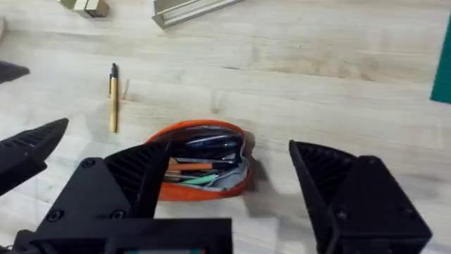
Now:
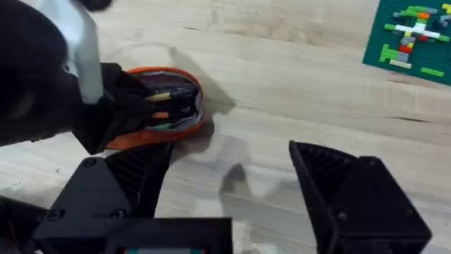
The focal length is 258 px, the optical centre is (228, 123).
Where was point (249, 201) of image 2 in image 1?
out of view
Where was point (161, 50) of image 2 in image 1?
[202, 92]
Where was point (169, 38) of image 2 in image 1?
[209, 79]
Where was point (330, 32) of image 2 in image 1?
[387, 65]
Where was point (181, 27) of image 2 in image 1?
[221, 67]
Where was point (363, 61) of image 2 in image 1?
[432, 98]
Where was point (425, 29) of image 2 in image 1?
out of view
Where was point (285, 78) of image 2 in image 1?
[338, 120]
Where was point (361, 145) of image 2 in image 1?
[435, 198]
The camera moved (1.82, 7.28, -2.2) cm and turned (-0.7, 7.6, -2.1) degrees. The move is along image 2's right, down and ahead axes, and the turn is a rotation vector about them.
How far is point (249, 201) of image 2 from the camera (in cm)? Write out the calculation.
Same point in image 1: out of view, so can't triangulate
Estimated depth ≈ 41.3 cm
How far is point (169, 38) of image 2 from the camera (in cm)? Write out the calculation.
Same point in image 1: (209, 79)
Lens distortion: small
Without the rotation = (209, 79) rotated by (0.7, -7.6, 2.1) degrees = (176, 74)
Parallax in y = 74 − 38 = 36 px
Pixels from centre = 74 − 123 = -49 px
Depth = (focal length × move down − pixels from centre × move ahead) / parallax = (258 × 7.28 − (-49) × (-2.2)) / 36 = (1878.24 − 107.8) / 36 = 1770.44 / 36 = 49.2 cm
